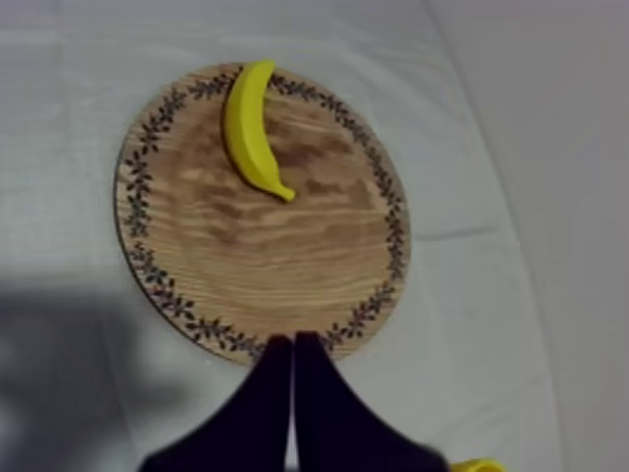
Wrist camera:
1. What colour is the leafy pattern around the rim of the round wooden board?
Dark, nearly black
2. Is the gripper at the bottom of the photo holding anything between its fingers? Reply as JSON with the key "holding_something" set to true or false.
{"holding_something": false}
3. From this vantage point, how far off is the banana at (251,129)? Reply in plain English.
Around 0.429 meters.
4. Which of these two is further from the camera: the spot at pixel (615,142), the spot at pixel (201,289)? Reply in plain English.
It's the spot at pixel (615,142).
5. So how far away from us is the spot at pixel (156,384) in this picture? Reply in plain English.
The depth is 0.358 meters.
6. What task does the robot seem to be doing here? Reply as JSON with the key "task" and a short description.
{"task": "picking up or placing a banana on a round wooden board"}
